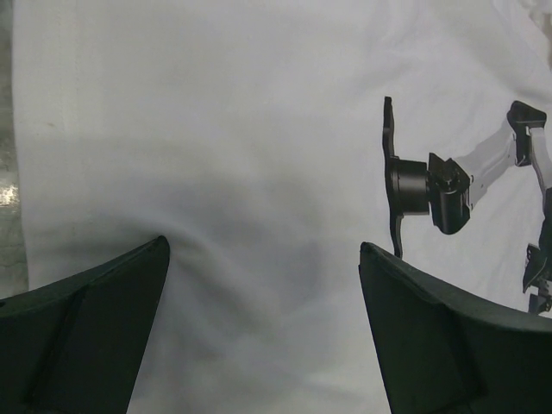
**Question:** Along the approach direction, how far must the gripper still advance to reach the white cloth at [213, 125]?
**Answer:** 5.7 cm

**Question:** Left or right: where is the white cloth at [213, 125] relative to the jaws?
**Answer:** left

